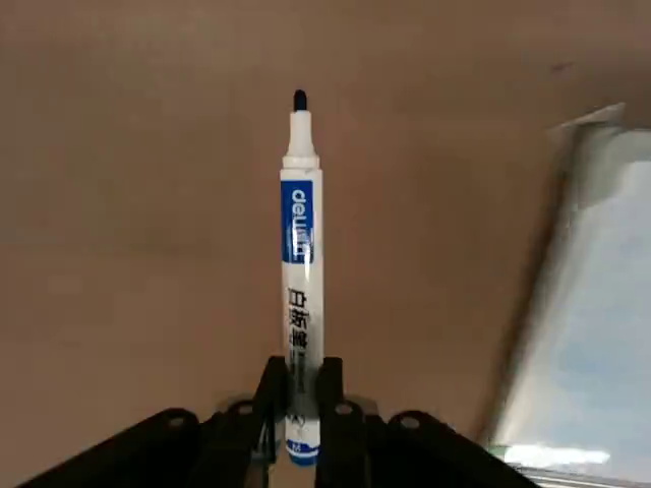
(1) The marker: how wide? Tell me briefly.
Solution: About 1.4 cm.
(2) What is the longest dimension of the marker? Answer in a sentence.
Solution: I'd guess 13.2 cm.
